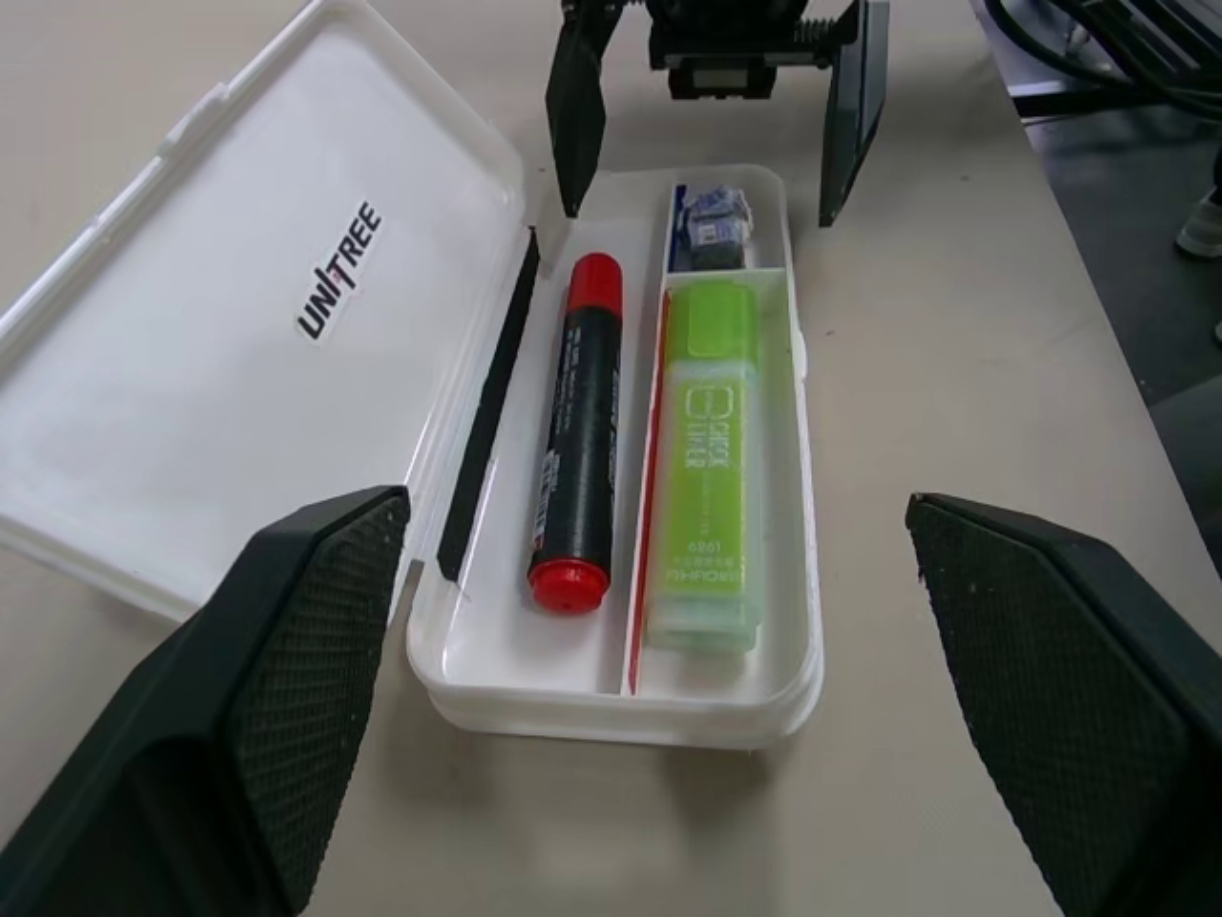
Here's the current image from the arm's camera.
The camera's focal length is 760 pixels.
Q: Can the hand, opened 3 centimeters, get around the red marker at pixel (573, 430)?
A: yes
Q: Give an estimate of the distance between the red marker at pixel (573, 430) and the green marker at pixel (703, 459). Use a full sentence.
A: The red marker at pixel (573, 430) and the green marker at pixel (703, 459) sit about 3 centimeters from each other.
